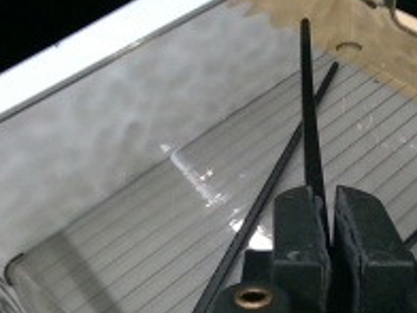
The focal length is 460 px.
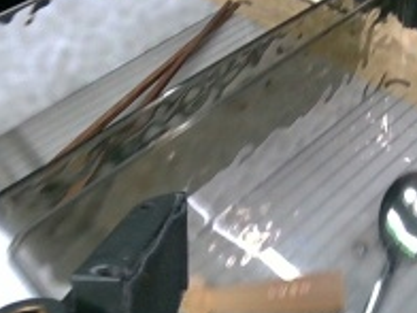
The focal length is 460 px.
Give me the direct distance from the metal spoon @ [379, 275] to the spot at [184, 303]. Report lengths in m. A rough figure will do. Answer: 0.10 metres
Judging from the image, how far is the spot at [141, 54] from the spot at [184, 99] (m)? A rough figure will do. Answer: 0.17 metres
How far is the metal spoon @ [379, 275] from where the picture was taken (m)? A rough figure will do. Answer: 0.22 metres
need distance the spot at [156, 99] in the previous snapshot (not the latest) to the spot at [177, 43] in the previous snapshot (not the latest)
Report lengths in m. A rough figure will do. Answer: 0.03 metres
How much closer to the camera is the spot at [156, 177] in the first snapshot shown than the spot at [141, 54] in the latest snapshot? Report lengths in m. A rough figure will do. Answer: 0.13 metres
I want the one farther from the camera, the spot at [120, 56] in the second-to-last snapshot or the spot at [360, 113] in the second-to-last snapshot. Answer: the spot at [360, 113] in the second-to-last snapshot
